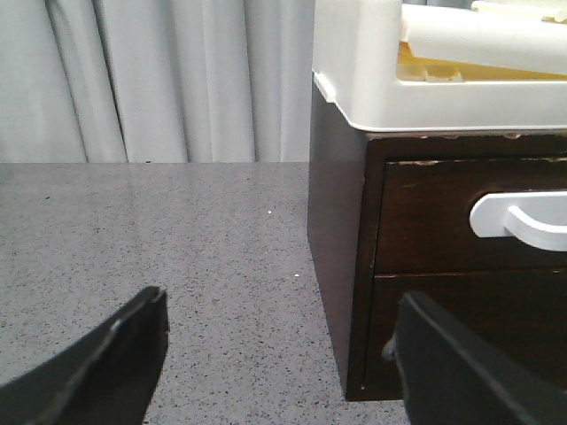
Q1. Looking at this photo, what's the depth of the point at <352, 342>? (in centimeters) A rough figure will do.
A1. 31 centimeters

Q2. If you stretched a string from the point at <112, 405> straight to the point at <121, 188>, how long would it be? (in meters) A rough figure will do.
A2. 0.64 meters

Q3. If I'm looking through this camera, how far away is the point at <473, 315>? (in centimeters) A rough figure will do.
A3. 30 centimeters

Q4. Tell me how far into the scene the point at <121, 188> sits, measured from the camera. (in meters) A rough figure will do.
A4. 0.68 meters

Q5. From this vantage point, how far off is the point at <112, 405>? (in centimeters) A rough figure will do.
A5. 8 centimeters

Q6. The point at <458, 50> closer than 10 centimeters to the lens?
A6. Nope

